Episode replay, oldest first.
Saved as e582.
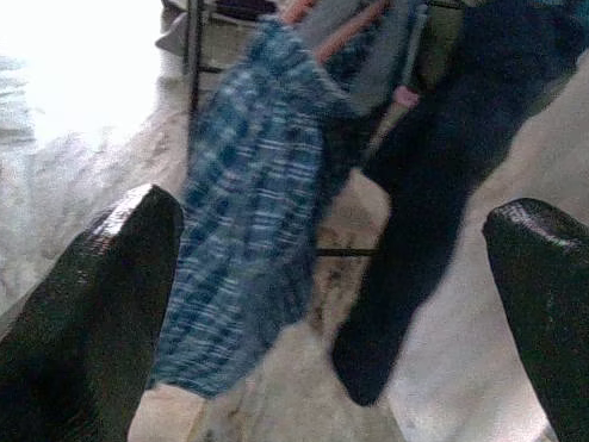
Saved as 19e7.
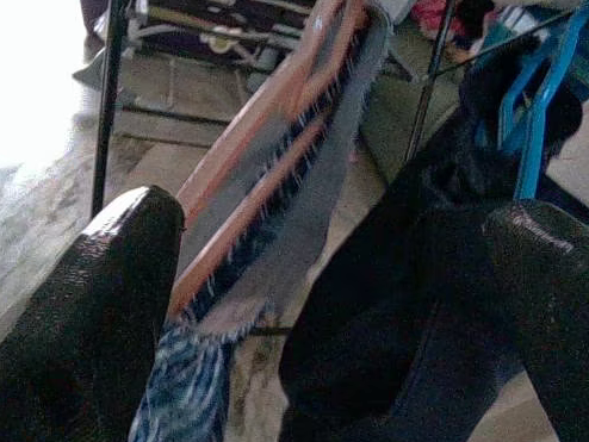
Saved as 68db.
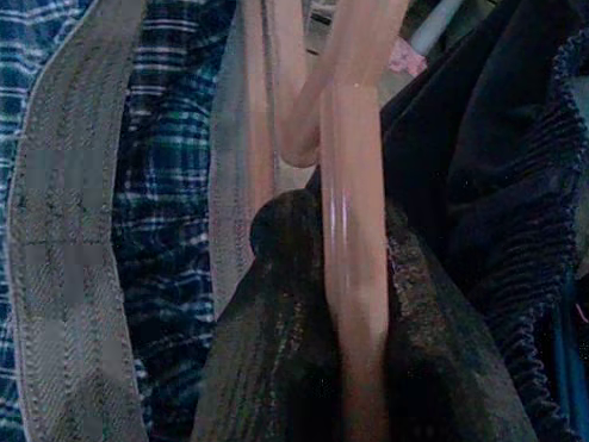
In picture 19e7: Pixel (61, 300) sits 6.3 centimeters from the camera.
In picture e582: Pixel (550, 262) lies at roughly 7.9 centimeters from the camera.
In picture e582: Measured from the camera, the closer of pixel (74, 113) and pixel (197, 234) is pixel (197, 234).
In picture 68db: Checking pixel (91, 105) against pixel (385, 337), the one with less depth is pixel (385, 337).
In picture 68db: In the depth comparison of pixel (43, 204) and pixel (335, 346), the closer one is pixel (335, 346).
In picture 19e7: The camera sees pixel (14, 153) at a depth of 113.1 centimeters.
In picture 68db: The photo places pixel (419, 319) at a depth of 6.2 centimeters.
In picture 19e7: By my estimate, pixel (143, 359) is 8.3 centimeters from the camera.
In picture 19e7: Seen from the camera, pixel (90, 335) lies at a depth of 6.3 centimeters.
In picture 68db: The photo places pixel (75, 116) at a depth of 13.4 centimeters.
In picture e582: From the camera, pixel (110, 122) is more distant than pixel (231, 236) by 99.0 centimeters.
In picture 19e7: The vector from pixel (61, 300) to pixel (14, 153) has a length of 125.1 centimeters.
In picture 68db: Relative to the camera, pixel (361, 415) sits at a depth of 6.2 centimeters.
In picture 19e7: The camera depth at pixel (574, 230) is 8.2 centimeters.
